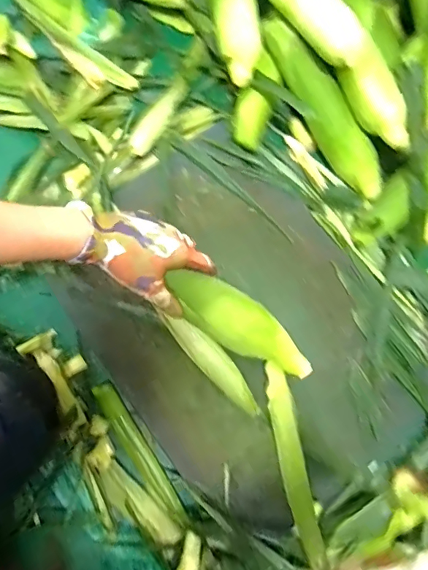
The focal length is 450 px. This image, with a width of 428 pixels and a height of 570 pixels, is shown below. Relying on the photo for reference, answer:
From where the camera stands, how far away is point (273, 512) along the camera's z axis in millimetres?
511

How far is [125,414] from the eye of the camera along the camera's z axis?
0.525 meters

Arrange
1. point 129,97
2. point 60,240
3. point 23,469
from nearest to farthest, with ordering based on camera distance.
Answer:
point 60,240 → point 23,469 → point 129,97

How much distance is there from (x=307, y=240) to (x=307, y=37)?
237 millimetres

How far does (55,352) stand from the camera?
0.531m

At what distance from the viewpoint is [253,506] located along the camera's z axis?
51.5 cm

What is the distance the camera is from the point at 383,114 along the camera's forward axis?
495 mm

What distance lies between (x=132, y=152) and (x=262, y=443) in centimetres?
36.5

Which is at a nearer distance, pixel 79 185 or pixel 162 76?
pixel 79 185

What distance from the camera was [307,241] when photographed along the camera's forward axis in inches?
22.07

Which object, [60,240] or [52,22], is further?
[52,22]

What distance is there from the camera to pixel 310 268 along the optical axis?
0.562m

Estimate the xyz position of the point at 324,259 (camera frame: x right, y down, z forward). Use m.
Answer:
(0.135, -0.033, 0.560)

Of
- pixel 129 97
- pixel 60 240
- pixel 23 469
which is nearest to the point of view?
pixel 60 240

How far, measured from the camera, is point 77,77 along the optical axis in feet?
1.771

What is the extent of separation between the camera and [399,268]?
0.557 m

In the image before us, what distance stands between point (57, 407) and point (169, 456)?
0.450 ft

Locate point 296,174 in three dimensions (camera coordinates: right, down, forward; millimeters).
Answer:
(106, -145, 579)

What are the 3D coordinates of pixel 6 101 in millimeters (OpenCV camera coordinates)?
(-268, -237, 548)

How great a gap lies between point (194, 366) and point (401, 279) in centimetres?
27.0

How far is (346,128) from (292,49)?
0.115 metres

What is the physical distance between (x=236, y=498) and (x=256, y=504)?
0.074 ft

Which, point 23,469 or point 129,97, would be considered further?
point 129,97
